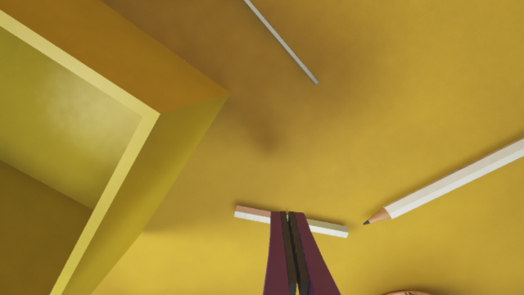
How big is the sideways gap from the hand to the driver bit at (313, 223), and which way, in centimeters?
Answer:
For the driver bit at (313, 223): 2.1 centimeters right.
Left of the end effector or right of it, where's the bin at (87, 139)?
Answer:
I'd say left.
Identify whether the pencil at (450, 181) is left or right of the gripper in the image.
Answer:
The pencil at (450, 181)? right.
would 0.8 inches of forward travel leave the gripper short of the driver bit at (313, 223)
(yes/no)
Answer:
yes
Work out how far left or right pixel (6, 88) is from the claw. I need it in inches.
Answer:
I'd say 5.8 inches left.
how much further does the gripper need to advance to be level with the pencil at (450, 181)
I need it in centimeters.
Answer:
The pencil at (450, 181): 3.4 centimeters.
